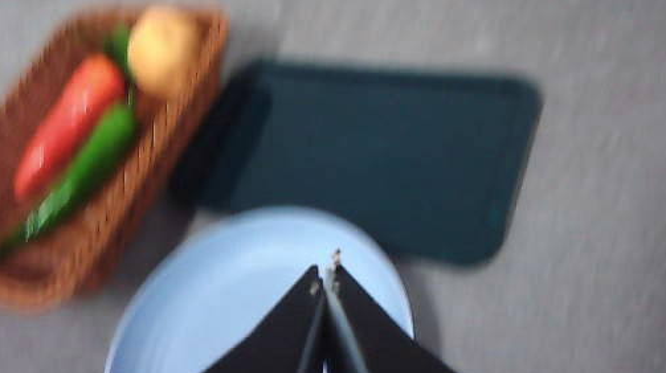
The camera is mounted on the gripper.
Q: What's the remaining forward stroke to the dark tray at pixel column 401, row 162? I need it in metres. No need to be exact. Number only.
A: 0.30
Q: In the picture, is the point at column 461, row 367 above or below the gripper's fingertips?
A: below
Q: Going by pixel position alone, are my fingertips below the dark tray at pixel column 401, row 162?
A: yes
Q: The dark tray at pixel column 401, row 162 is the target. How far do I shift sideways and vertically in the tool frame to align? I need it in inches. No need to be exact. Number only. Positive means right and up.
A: (2, -3)
